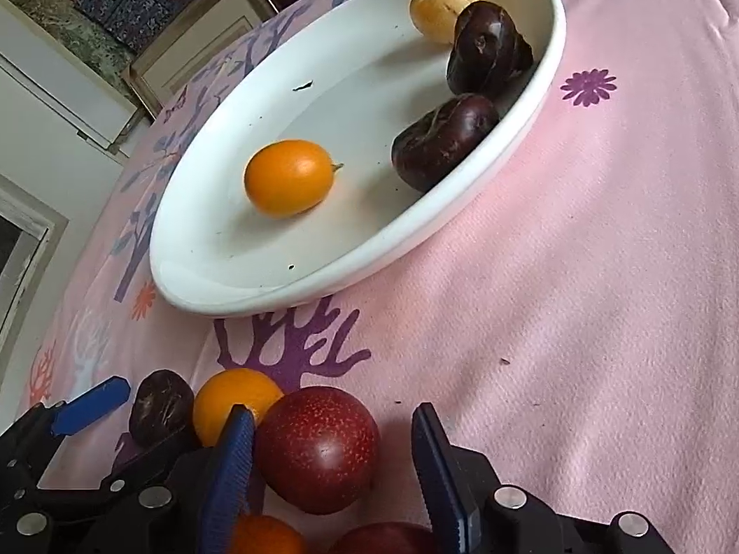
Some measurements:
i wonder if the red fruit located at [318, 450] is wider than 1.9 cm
yes
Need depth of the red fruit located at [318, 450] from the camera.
Depth: 10.5 cm.
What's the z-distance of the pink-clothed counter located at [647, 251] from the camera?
Looks like 10.1 cm.
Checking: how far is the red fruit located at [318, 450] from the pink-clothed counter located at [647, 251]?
Close to 10.9 cm.
